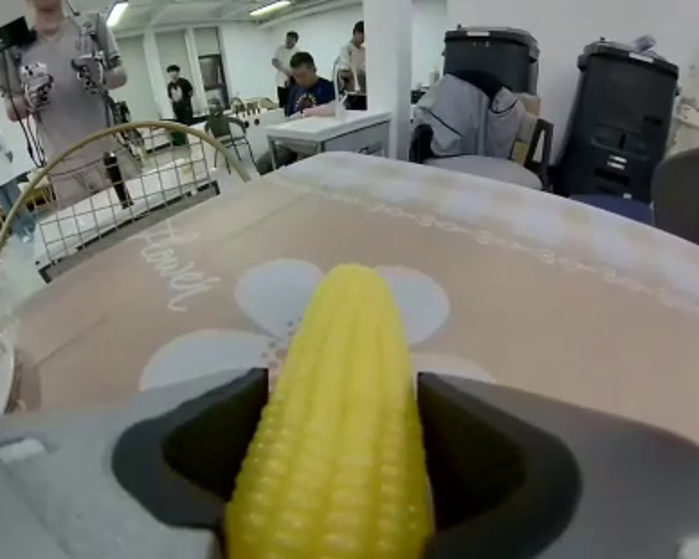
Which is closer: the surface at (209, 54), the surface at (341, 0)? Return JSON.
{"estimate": "surface at (341, 0)"}
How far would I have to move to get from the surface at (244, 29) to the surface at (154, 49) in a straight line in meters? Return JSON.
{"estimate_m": 1.90}
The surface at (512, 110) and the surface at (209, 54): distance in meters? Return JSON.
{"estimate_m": 6.30}
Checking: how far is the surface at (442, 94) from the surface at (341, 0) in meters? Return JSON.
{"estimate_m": 4.91}
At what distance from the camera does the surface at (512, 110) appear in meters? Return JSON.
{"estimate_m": 0.84}
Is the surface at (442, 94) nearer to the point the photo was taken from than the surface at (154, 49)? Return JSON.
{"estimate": true}
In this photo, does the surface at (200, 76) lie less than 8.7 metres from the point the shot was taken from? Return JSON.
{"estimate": true}
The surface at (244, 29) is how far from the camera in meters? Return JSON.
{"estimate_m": 3.92}
